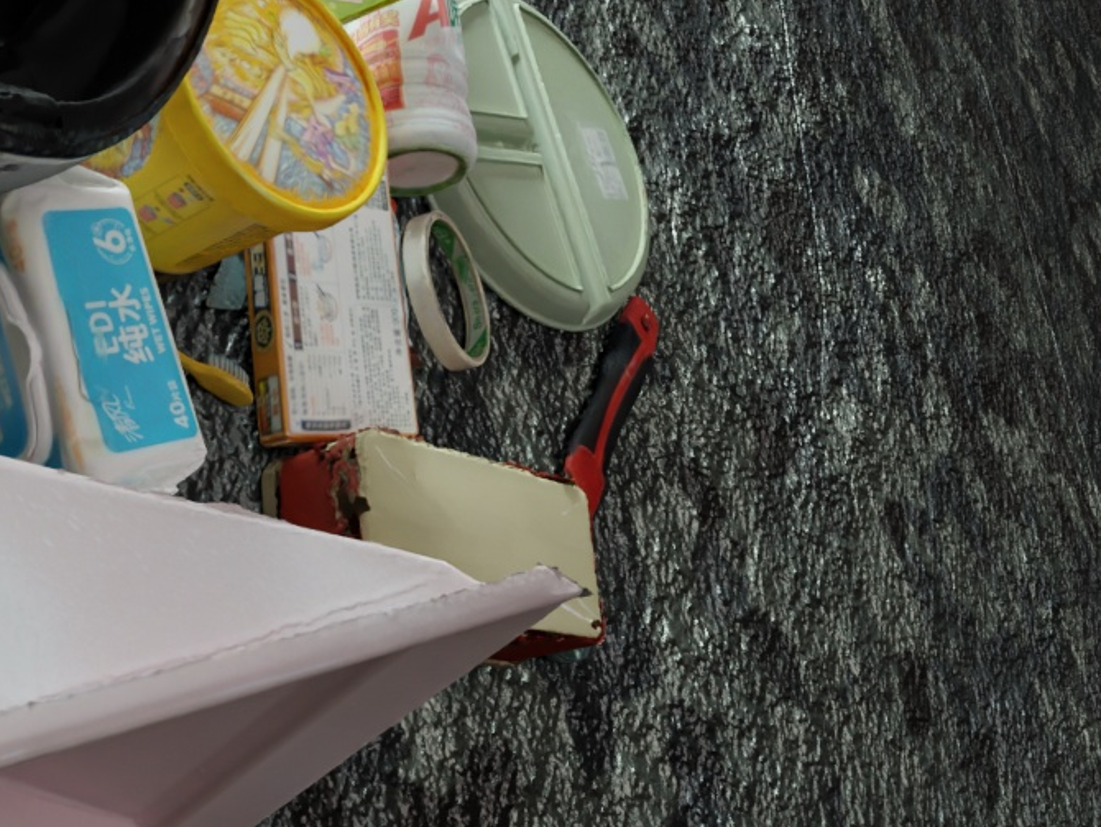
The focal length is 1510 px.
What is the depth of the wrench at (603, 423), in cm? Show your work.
Edge pixels: (643, 300), (578, 487)
True size across the view ≈ 11.3 cm
Size in the image = √((643 - 578)² + (487 - 300)²) = 198 px
Depth = focal length · true size / size in the image = 1510 · 11.3 / 198 = 86.2 cm
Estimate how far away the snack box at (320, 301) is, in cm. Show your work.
Edge pixels: (379, 185), (404, 434)
True size across the view ≈ 11.9 cm
Size in the image = √((404 - 379)² + (434 - 185)²) = 250 px
Depth = focal length · true size / size in the image = 1510 · 11.9 / 250 = 71.9 cm
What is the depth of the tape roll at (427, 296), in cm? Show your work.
Edge pixels: (421, 214), (470, 369)
True size across the view ≈ 8.6 cm
Size in the image = √((470 - 421)² + (369 - 214)²) = 163 px
Depth = focal length · true size / size in the image = 1510 · 8.6 / 163 = 79.7 cm
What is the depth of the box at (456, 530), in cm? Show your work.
Edge pixels: (297, 452), (599, 643)
True size across the view ≈ 16.5 cm
Size in the image = √((599 - 297)² + (643 - 452)²) = 357 px
Depth = focal length · true size / size in the image = 1510 · 16.5 / 357 = 69.8 cm
